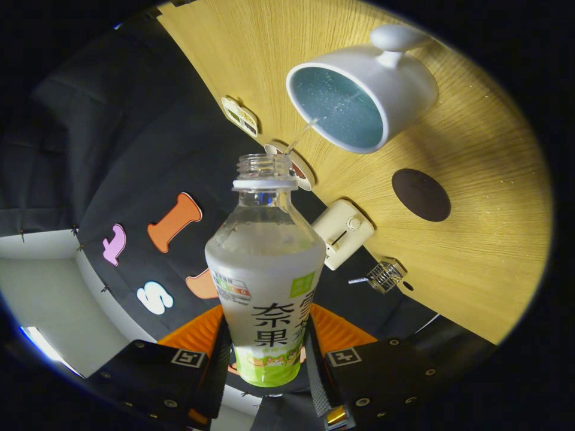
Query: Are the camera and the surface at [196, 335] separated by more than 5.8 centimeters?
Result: Yes
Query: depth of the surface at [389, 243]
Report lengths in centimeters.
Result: 47.1 centimeters
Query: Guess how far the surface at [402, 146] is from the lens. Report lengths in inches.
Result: 7.5 inches
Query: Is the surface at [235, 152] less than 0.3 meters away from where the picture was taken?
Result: No
